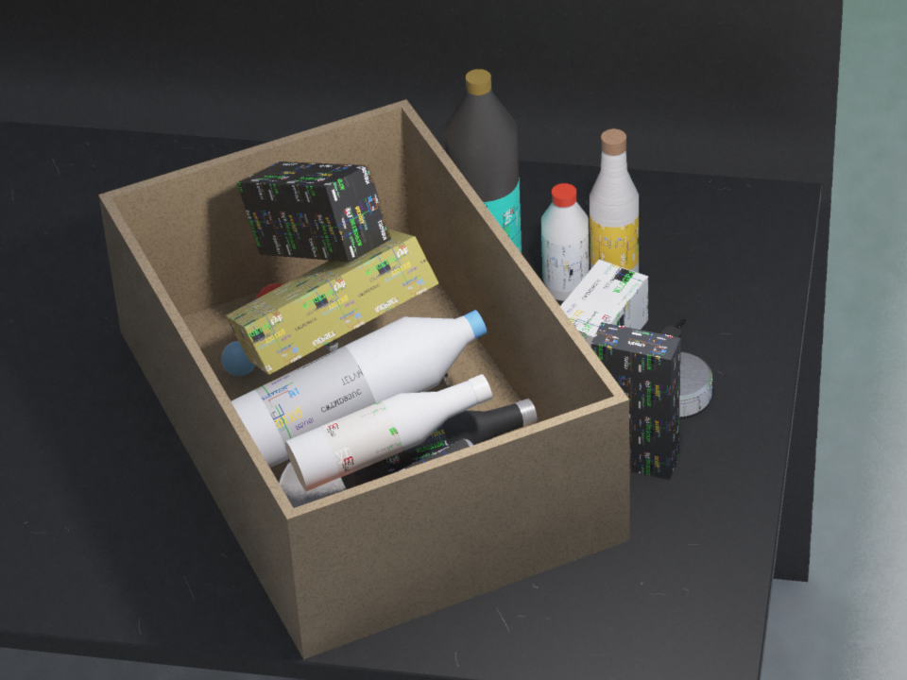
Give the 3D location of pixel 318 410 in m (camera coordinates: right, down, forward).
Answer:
(-0.152, 0.079, 3.229)

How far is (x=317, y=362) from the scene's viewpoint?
3.259 metres

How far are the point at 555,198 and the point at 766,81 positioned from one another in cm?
40.7

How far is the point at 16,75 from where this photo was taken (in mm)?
3921

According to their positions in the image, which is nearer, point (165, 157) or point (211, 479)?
point (211, 479)

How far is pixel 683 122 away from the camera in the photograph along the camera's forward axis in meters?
3.777

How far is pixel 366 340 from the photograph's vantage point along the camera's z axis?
10.715 ft

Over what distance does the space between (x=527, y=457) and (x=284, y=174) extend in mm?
508

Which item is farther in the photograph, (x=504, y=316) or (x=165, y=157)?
(x=165, y=157)

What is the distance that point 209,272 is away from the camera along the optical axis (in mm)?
3529

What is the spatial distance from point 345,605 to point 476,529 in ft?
0.542

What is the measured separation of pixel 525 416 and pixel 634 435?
130 mm

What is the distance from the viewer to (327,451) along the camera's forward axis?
3.118 m

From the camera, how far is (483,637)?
10.321ft

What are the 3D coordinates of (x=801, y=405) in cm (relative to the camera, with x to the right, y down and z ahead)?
(49.7, 9.4, 408.3)

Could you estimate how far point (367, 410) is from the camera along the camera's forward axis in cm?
314.4
